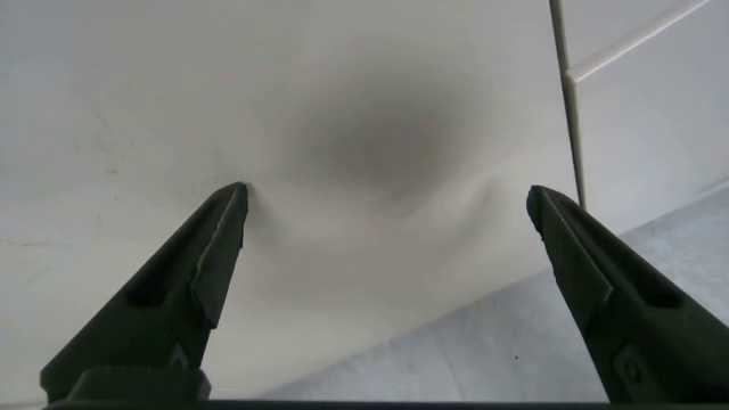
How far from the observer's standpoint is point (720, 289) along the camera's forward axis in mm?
471
